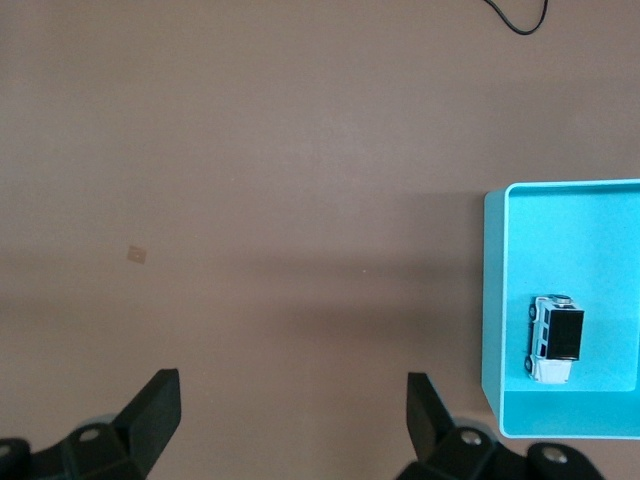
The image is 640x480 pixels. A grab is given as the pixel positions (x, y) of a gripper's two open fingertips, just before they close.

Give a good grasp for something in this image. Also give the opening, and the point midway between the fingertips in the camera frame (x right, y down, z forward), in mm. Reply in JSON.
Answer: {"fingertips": [[522, 339], [582, 337]], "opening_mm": 83, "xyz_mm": [324, 137, 541]}

